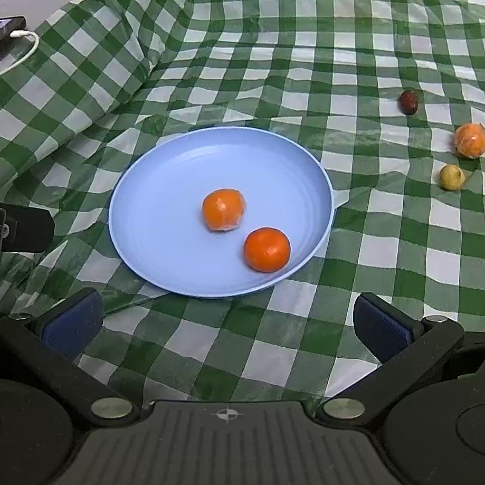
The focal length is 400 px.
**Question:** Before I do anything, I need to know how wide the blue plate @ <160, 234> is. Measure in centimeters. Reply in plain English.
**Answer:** Approximately 19.8 cm.

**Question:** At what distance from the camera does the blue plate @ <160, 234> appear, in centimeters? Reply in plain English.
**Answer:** Approximately 34.9 cm.

